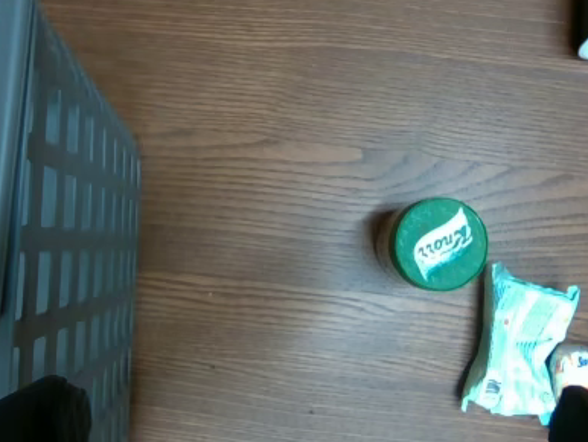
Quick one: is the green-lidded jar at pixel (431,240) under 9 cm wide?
Yes.

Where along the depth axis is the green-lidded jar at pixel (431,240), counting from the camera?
About 13.2 in.

